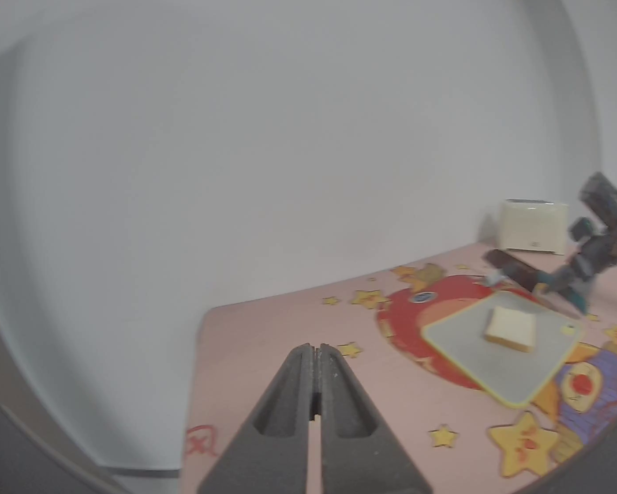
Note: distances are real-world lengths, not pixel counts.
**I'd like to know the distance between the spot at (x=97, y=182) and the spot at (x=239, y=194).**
31.9 cm

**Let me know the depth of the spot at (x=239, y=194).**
46.7 cm

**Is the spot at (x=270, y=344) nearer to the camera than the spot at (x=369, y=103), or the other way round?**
the spot at (x=270, y=344)

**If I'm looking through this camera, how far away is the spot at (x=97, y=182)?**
36.5 cm

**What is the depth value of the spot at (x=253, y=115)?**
43.8 cm

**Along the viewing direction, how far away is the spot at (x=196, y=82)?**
38.4 cm

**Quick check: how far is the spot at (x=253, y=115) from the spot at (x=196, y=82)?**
14.6 cm

